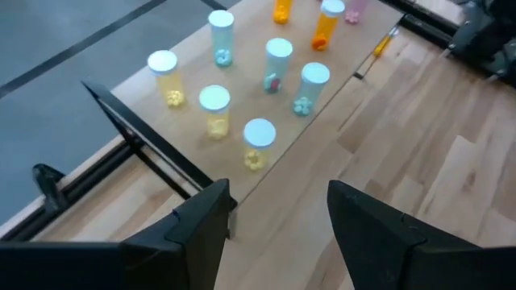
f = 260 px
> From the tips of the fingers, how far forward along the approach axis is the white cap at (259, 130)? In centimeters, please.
around 11 cm
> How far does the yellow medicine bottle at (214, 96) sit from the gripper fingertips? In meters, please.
around 0.14 m
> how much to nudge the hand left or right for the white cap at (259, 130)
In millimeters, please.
left 11 mm
